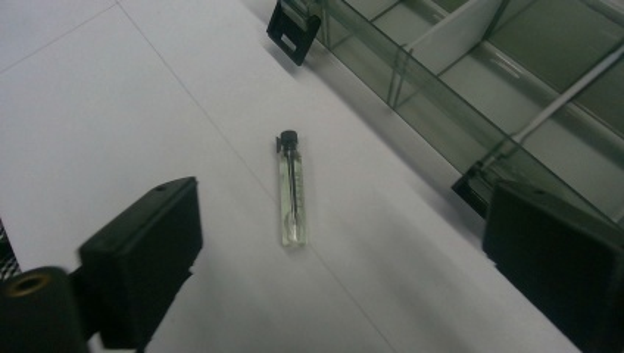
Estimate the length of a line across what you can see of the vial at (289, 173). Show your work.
Physical size ≈ 5.1 cm
Edge pixels: (287, 131), (294, 245)
Size in pixels = √((294 - 287)² + (245 - 131)²) = 114 px
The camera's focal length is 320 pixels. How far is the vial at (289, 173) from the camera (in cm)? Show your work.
Depth = focal length × physical size / size in pixels = 320 × 5.1 / 114 = 14.3 cm
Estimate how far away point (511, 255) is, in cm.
8.0
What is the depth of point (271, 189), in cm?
14.6
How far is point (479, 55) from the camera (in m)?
0.159
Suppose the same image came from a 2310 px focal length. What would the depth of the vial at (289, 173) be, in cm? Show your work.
Depth = focal length × physical size / size in pixels = 2310 × 5.1 / 114 = 103.3 cm
